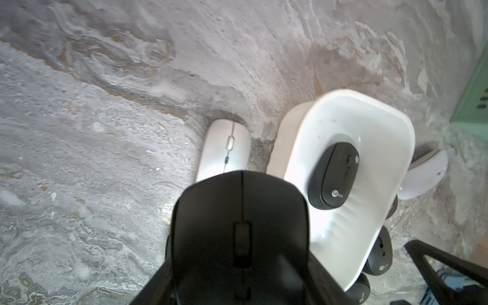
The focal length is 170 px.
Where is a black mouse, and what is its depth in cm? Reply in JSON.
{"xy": [333, 177], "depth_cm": 22.9}
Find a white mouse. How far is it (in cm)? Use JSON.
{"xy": [226, 150], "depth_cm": 19.3}
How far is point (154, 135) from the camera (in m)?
0.192
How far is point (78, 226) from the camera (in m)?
0.196
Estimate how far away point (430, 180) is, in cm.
28.7
